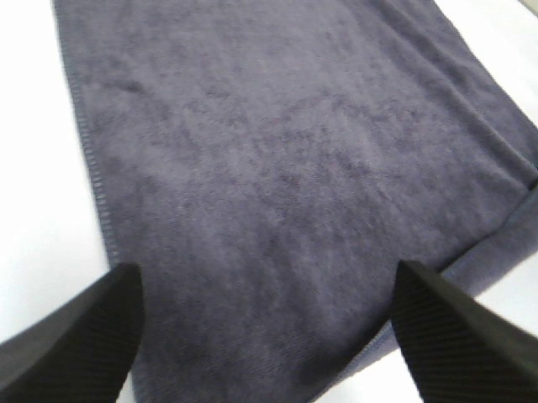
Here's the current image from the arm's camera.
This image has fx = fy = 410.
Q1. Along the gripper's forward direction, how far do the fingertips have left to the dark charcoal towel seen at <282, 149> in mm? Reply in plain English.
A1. 150 millimeters or so.

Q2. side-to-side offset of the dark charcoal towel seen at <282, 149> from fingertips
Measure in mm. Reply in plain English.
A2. I'd say 12 millimeters to the right.

